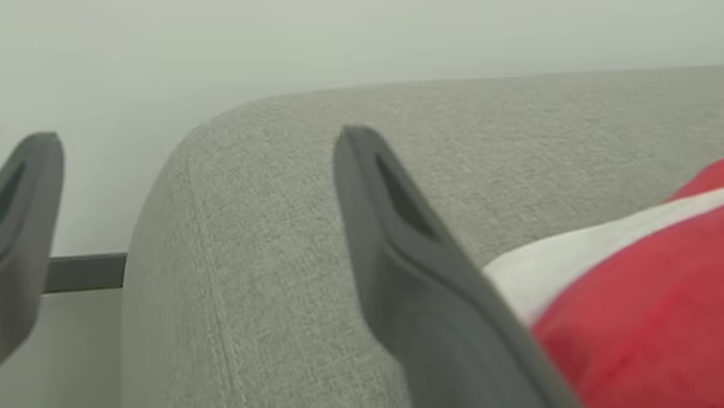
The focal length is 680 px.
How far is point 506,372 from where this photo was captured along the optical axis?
7.9cm

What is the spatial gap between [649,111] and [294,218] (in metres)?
0.229

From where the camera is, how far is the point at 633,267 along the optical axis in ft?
0.606

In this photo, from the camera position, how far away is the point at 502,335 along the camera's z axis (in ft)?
0.272

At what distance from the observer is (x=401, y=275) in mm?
91

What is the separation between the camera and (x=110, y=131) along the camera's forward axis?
27.24 inches

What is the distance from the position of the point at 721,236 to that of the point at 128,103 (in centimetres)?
60.2

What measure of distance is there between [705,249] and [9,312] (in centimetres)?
15.3

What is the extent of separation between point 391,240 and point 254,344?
195 millimetres

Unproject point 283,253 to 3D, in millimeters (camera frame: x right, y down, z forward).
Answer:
(-35, 21, 310)

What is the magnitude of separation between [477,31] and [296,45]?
19.2 cm

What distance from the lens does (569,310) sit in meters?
0.186

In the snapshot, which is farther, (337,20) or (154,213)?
(337,20)

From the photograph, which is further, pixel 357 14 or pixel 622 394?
pixel 357 14

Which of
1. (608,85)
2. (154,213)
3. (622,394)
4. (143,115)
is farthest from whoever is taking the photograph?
(143,115)

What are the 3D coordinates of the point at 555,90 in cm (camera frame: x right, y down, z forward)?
(11.4, -7.1, 47.1)

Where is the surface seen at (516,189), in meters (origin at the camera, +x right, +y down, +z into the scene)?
(0.067, -0.008, 0.347)

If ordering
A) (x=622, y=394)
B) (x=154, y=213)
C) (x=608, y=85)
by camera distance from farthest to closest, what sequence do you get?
(x=608, y=85)
(x=154, y=213)
(x=622, y=394)

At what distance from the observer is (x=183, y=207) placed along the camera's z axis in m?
0.367

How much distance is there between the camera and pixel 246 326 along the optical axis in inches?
11.16

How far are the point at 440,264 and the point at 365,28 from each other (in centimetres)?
66.1

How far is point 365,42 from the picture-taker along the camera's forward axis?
0.732 m
